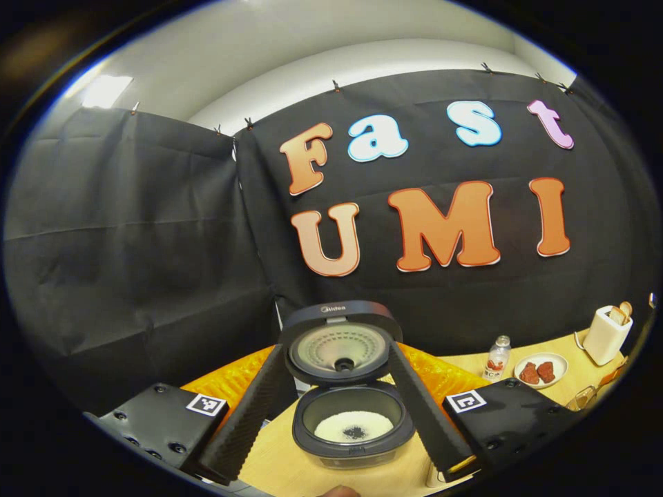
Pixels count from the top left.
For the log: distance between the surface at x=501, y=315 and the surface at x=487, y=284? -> 155 millimetres
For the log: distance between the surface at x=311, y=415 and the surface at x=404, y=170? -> 894 millimetres
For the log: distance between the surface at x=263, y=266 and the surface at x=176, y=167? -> 731 millimetres
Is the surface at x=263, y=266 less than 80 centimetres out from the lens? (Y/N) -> N
